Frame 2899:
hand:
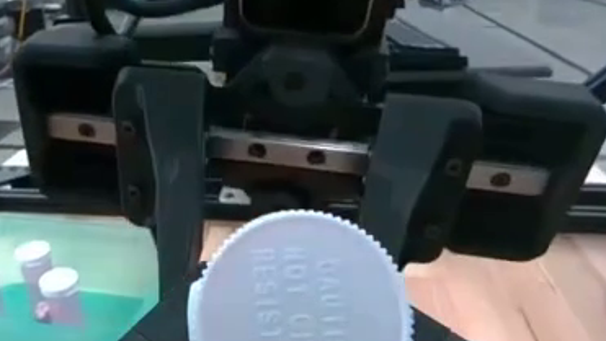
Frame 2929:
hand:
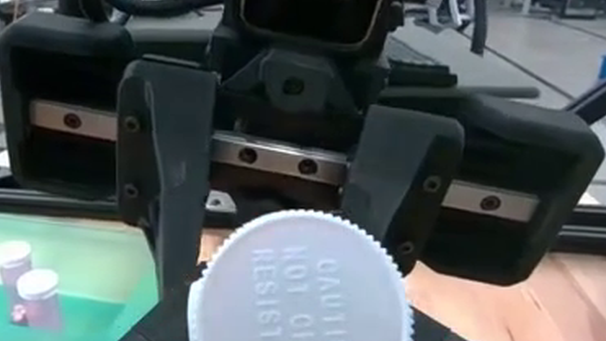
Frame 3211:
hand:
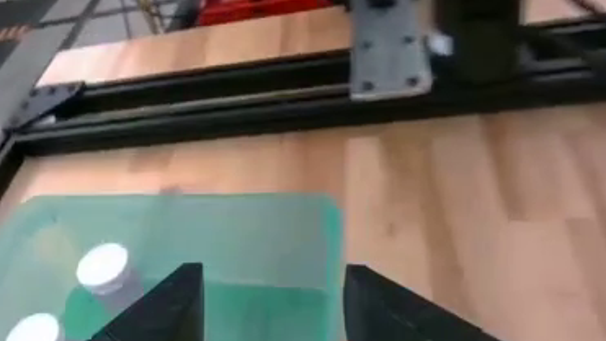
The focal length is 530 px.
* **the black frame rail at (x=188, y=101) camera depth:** 43.6 cm
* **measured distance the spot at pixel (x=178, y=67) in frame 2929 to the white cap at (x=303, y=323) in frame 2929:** 11.1 cm
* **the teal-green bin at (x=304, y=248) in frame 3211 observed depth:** 26.9 cm
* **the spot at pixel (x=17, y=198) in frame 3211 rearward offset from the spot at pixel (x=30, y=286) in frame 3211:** 11.6 cm
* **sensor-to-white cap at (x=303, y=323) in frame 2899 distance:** 6.3 cm
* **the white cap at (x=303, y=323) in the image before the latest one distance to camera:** 6.1 cm
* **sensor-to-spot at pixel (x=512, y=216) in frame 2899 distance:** 19.3 cm
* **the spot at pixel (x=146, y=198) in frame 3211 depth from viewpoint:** 27.6 cm
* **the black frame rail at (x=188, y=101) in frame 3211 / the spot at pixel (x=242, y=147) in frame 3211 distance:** 8.0 cm
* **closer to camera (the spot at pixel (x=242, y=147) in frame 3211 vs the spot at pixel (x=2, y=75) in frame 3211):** the spot at pixel (x=242, y=147) in frame 3211
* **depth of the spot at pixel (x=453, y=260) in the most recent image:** 29.3 cm
